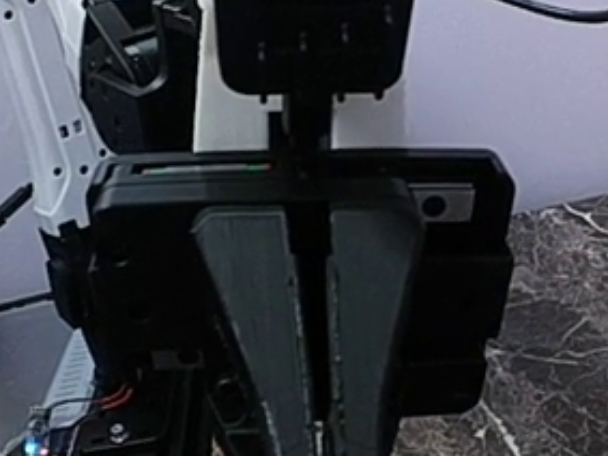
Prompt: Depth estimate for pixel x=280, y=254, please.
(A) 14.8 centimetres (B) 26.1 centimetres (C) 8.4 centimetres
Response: A

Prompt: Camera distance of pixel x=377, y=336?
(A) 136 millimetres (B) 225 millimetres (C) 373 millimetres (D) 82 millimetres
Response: A

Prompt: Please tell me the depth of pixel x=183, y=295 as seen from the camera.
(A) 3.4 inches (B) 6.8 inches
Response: B

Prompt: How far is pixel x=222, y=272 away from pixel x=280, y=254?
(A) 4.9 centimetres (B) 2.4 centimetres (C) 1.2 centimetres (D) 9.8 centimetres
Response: C

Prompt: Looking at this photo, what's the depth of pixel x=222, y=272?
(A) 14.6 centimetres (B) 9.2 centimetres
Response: A

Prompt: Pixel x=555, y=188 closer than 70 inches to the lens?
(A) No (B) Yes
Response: B

